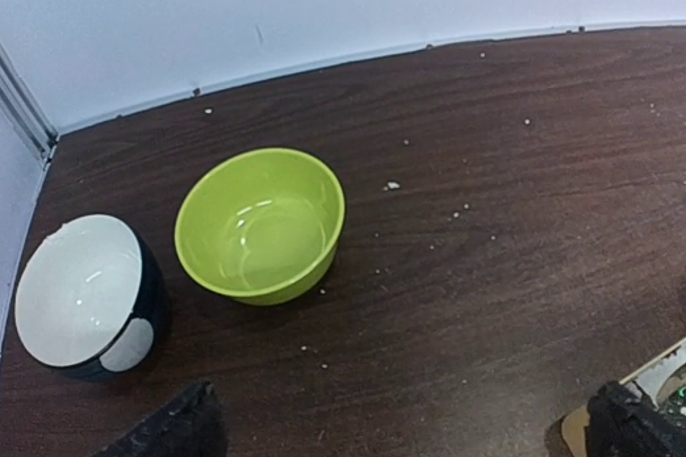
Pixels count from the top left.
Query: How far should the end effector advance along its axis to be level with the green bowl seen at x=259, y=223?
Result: about 0.208 m
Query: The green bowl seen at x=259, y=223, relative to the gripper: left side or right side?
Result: left
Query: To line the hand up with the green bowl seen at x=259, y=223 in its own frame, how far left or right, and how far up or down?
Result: left: 0.107 m / down: 0.068 m
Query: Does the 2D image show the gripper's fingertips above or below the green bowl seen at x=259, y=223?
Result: below
